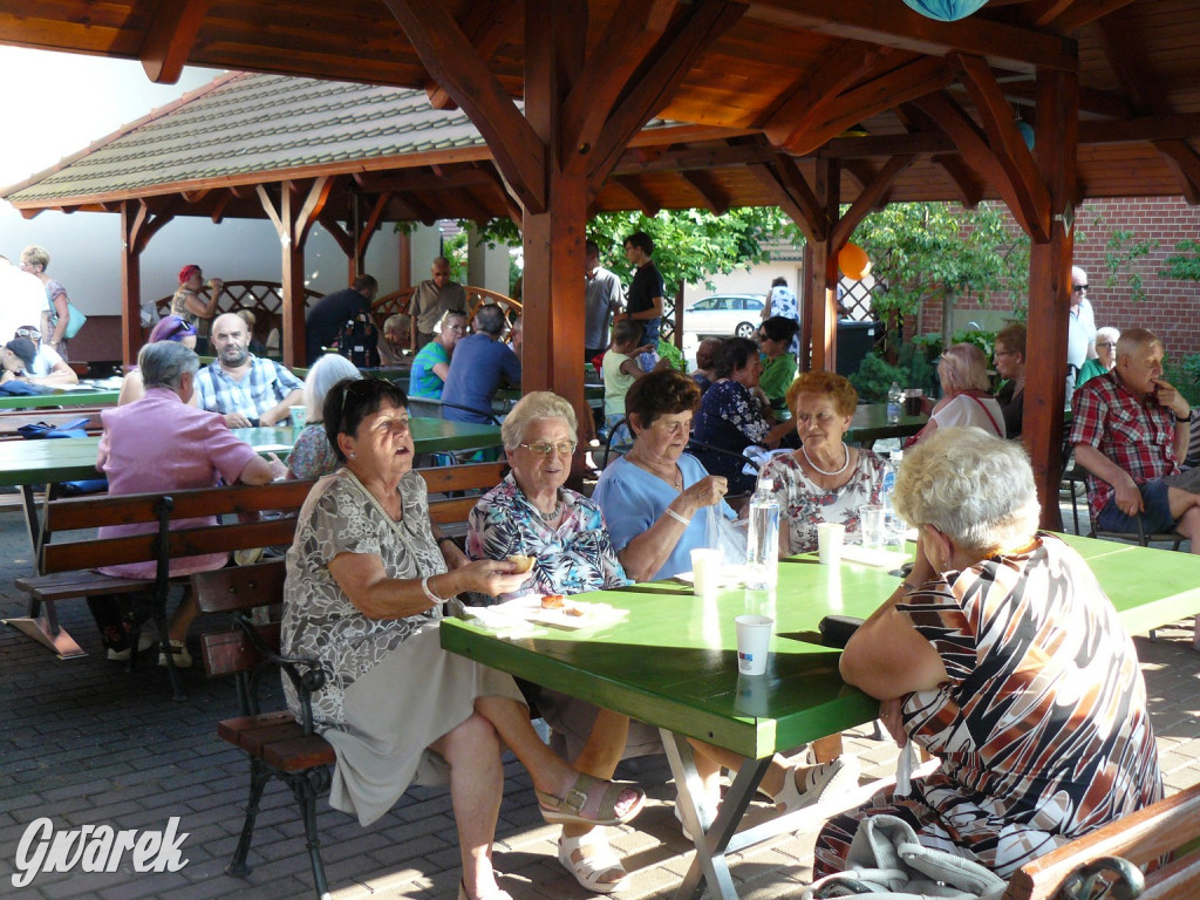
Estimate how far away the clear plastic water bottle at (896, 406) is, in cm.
781.6
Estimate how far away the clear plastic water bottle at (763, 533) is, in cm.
311.9
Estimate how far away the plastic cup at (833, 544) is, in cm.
354.1
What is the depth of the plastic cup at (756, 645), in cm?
245.5
